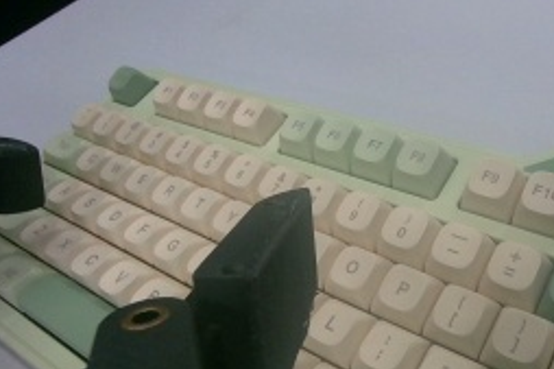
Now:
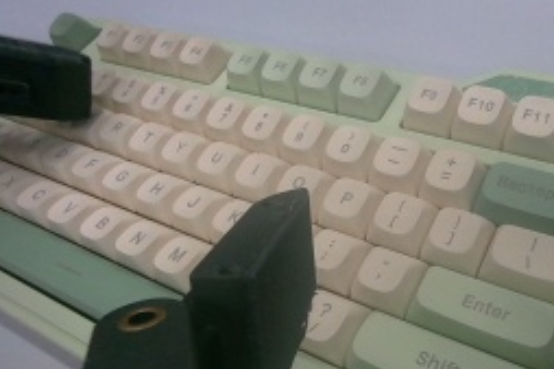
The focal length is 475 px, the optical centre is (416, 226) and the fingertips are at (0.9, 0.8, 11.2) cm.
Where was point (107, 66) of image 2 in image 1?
[161, 122]
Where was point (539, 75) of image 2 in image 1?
out of view
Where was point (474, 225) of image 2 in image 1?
[540, 332]
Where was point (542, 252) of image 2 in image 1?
out of view
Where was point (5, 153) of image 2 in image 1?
[63, 211]
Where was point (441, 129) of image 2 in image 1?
[502, 214]
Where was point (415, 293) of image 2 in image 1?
out of view
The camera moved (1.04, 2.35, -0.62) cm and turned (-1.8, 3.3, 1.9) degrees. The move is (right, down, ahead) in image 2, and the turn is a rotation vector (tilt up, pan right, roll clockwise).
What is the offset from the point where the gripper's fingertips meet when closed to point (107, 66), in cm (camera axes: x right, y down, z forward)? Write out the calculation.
Same point in image 1: (161, 122)
Lens distortion: small
With the camera's turn undone = (161, 122) rotated by (1.8, -3.3, -1.9) degrees = (119, 112)
Parallax in y = 112 - 66 = 46 px
Pixels from centre = 112 - 226 = -114 px
Depth = (focal length × move down - pixels from centre × move ahead) / parallax = (475 × 2.35 - (-114) × (-0.62)) / 46 = (1116.25 - 70.68) / 46 = 1045.57 / 46 = 22.7 cm
Right of the camera ≈ -14.9 cm
Down from the camera ≈ -7.7 cm
From the fingertips = (right, down, depth) - fingertips = (-14.9, -7.7, 22.7) - (0.9, 0.8, 11.2) = (-15.8, -8.5, 11.5) cm
If I closed now, would that point be between the fingertips? no
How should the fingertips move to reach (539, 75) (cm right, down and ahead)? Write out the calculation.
Same point in image 1: out of view, so can't triangulate
Depth by eye ≈ 17.0 cm
Right of the camera = (x - centre x) × depth / focal length = (539 - 416) × 17.0 / 475 = 4.4 cm
Down from the camera = (y - centre y) × depth / focal length = (75 - 226) × 17.0 / 475 = -5.4 cm
From the fingertips = (right, down, depth) - fingertips = (4.4, -5.4, 17.0) - (0.9, 0.8, 11.2) = (3.5, -6.2, 5.8) cm
If I closed now, would that point be between the fingertips? no
